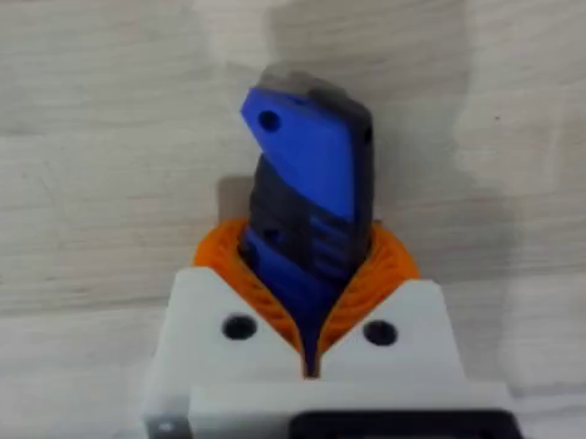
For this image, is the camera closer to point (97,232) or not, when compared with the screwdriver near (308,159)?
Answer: Nope
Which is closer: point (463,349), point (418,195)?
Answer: Point (418,195) is nearer the lens.
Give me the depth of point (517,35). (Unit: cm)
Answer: 16.3 cm.
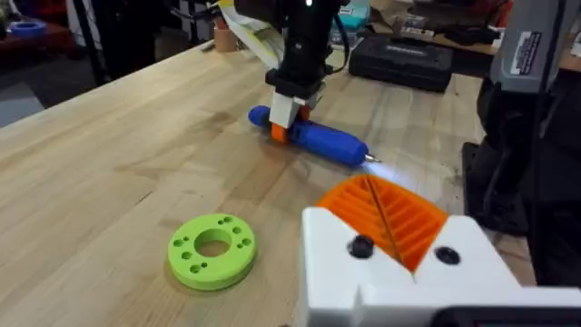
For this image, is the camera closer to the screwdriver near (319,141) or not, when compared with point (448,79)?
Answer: Yep
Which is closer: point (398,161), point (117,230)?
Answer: Point (117,230) is nearer the lens.
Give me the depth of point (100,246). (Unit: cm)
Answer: 35.1 cm.
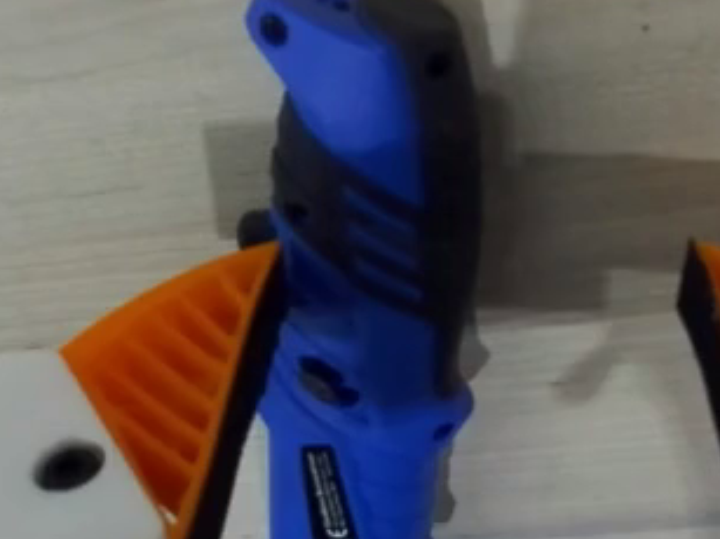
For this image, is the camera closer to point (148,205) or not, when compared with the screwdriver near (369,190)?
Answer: Nope
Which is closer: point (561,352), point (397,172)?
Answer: Point (397,172) is nearer the lens.
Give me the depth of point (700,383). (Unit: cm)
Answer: 24.7 cm.
